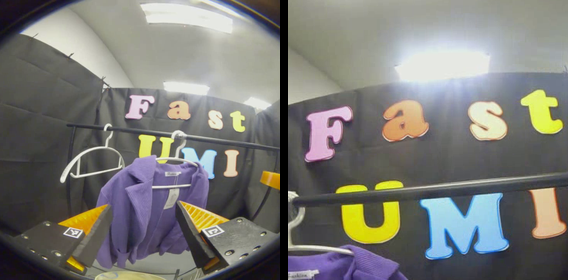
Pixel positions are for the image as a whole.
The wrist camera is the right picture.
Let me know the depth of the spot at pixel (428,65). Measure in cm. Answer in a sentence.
The spot at pixel (428,65) appears at a camera distance of 314.3 centimetres.

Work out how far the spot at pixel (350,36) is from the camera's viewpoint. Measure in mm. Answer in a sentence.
The spot at pixel (350,36) lies at roughly 2464 millimetres from the camera.

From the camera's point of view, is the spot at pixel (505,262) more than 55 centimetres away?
Yep.

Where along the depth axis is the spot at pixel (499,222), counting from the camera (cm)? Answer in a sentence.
The depth of the spot at pixel (499,222) is 97.2 centimetres.

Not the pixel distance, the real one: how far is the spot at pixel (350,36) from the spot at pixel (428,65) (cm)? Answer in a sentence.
The spot at pixel (428,65) lies at a distance from the spot at pixel (350,36) of about 109.8 centimetres.

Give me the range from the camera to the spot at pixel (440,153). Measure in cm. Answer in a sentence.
The spot at pixel (440,153) has a depth from the camera of 114.9 centimetres.

